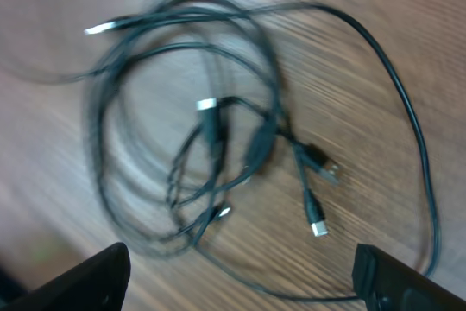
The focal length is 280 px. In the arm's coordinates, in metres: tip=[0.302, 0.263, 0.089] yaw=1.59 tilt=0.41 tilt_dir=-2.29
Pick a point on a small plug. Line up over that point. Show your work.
Small plug: pixel (312, 206)
Going straight down, the gripper lands at: (291, 183)
Gap right in the image ≈ 0.015 m
Gap up in the image ≈ -0.013 m
Image right, in the arm's axes = (cos(yaw), sin(yaw)) = (cos(1.59), sin(1.59)) = (-0.019, 1.000)
Image up, in the arm's axes = (-sin(yaw), cos(yaw)) = (-1.000, -0.019)
Move = gap right * image right + gap up * image up = 0.015 * (-0.019, 1.000) + (-0.013) * (-1.000, -0.019) = (0.013, 0.015) m
New position = tip + move = (0.302, 0.263) + (0.013, 0.015) = (0.315, 0.278) m
Distance to move = sqrt(0.013^2 + 0.015^2) = 0.01985 m
Lined up before the move (within 0.02 m)? 0.01985 < 0.02, so yes
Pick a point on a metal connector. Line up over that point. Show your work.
Metal connector: pixel (318, 225)
Going straight down, the gripper lands at: (291, 183)
Gap right in the image ≈ 0.019 m
Gap up in the image ≈ -0.026 m
Image right, in the arm's axes = (cos(yaw), sin(yaw)) = (cos(1.59), sin(1.59)) = (-0.019, 1.000)
Image up, in the arm's axes = (-sin(yaw), cos(yaw)) = (-1.000, -0.019)
Move = gap right * image right + gap up * image up = 0.019 * (-0.019, 1.000) + (-0.026) * (-1.000, -0.019) = (0.026, 0.019) m
New position = tip + move = (0.302, 0.263) + (0.026, 0.019) = (0.328, 0.282) m
Distance to move = sqrt(0.026^2 + 0.019^2) = 0.032 m
Lined up before the move (within 0.02 m)? 0.032 >= 0.02, so no
